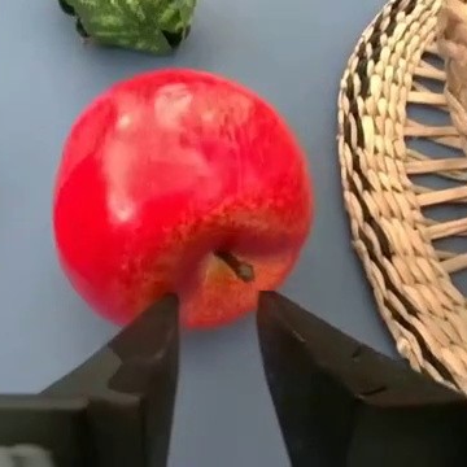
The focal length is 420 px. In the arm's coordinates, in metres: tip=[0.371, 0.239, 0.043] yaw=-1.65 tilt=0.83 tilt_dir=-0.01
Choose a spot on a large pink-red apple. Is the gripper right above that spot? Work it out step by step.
Large pink-red apple: pixel (184, 190)
Going straight down, the gripper lands at: (216, 320)
Gap right in the image ~ -0.008 m
Gap up in the image ~ 0.022 m
Image right, in the arm's axes = (cos(yaw), sin(yaw)) = (cos(-1.65), sin(-1.65)) = (-0.079, -0.997)
Image up, in the arm's axes = (-sin(yaw), cos(yaw)) = (0.997, -0.079)
Move = gap right * image right + gap up * image up = -0.008 * (-0.079, -0.997) + 0.022 * (0.997, -0.079) = (0.023, 0.006) m
New position = tip + move = (0.371, 0.239) + (0.023, 0.006) = (0.394, 0.245) m
Distance to move = sqrt(0.023**2 + 0.006**2) = 0.024 m
Lined up (within 0.02 m)? 0.024 >= 0.02, so no
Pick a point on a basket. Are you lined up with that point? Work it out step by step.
Basket: pixel (465, 90)
Going straight down, the gripper lands at: (216, 320)
Gap right in the image ~ 0.079 m
Gap up in the image ~ 0.065 m
Image right, in the arm's axes = (cos(yaw), sin(yaw)) = (cos(-1.65), sin(-1.65)) = (-0.079, -0.997)
Image up, in the arm's axes = (-sin(yaw), cos(yaw)) = (0.997, -0.079)
Move = gap right * image right + gap up * image up = 0.079 * (-0.079, -0.997) + 0.065 * (0.997, -0.079) = (0.059, -0.084) m
New position = tip + move = (0.371, 0.239) + (0.059, -0.084) = (0.430, 0.155) m
Distance to move = sqrt(0.059**2 + (-0.084)**2) = 0.103 m
Lined up (within 0.02 m)? 0.103 >= 0.02, so no
